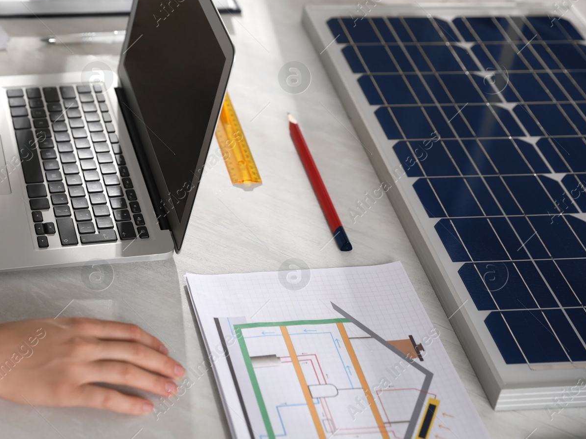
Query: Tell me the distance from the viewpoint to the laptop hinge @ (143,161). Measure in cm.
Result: 133.5 cm
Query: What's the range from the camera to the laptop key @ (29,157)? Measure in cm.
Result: 133.0 cm
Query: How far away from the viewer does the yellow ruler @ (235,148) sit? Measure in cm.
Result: 142.7 cm
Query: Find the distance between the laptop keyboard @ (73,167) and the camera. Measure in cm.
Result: 132.5 cm
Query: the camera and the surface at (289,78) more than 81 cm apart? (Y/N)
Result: Y
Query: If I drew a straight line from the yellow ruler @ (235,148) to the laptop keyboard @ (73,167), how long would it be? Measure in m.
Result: 0.238 m
